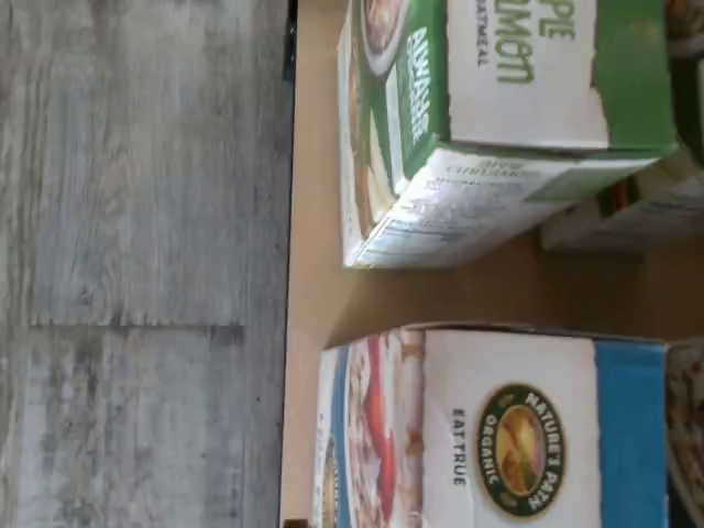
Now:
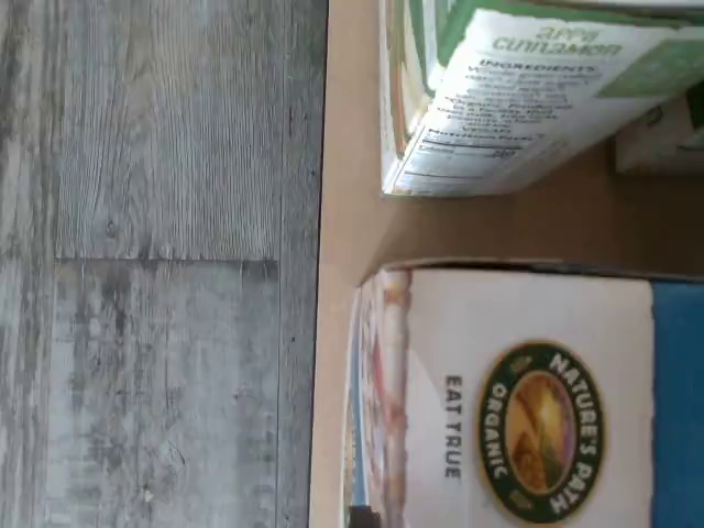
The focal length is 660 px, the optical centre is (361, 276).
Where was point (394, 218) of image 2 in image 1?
[355, 287]
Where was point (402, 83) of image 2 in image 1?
[367, 181]
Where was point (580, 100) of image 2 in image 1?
[510, 204]
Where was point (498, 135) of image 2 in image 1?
[447, 226]
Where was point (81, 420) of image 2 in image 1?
[52, 481]
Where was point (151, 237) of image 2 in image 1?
[123, 304]
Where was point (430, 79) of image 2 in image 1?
[396, 187]
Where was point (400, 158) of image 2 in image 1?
[364, 240]
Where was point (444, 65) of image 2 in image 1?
[409, 180]
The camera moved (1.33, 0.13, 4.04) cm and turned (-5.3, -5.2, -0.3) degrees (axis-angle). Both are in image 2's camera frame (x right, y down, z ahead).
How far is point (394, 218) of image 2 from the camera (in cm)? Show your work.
Same point in image 1: (355, 287)
Lens distortion: small
Corrected for the turn = (355, 287) rotated by (5.3, 5.2, 0.3) degrees = (415, 226)
Disparity in x = 415 - 394 = 21 px
Pixels from centre = 415 - 361 = 54 px
Depth = (focal length * move right - pixels from centre * move ahead) / disparity = (660 * 1.33 - 54 * 4.04) / 21 = (877.8 - 218.16) / 21 = 659.64 / 21 = 31.4 cm
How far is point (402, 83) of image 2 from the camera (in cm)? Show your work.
Same point in image 1: (367, 181)
Lens distortion: small
Corrected for the turn = (367, 181) rotated by (5.3, 5.2, 0.3) degrees = (428, 117)
Disparity in y = 117 - 83 = 34 px
Pixels from centre = 117 - 276 = -159 px
Depth = (focal length * move down - pixels from centre * move ahead) / disparity = (660 * 0.13 - (-159) * 4.04) / 34 = (85.8 - (-642.36)) / 34 = 728.16 / 34 = 21.4 cm
